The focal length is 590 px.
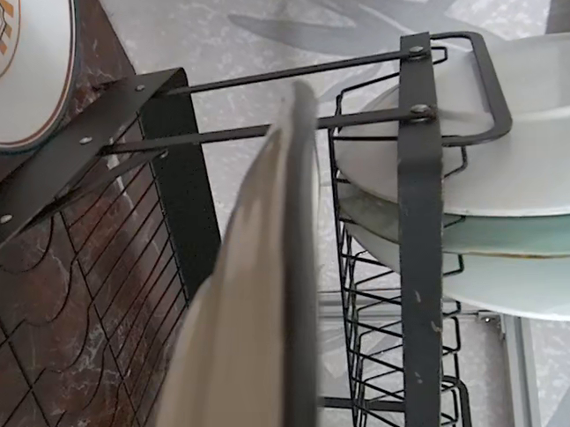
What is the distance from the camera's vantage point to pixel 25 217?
0.263m

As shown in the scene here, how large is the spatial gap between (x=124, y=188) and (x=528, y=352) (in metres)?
0.582

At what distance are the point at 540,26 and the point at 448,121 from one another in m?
0.305

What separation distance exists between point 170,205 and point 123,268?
0.240 ft

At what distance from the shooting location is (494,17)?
56.6cm

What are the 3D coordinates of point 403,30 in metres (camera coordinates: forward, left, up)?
(0.578, -0.096, 0.144)

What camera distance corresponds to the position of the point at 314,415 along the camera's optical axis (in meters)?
0.075

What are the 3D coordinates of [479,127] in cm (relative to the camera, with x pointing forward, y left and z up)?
(30.1, -8.5, 3.4)

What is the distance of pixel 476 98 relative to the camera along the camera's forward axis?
0.323 meters

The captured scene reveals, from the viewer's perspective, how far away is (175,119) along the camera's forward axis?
0.486 metres

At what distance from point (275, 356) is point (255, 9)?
515mm

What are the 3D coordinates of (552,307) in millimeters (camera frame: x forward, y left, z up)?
(300, -121, -44)

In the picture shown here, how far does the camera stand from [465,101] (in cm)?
32.3

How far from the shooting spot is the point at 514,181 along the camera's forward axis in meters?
0.277

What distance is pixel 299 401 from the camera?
75 millimetres

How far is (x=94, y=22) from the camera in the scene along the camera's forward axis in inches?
19.34
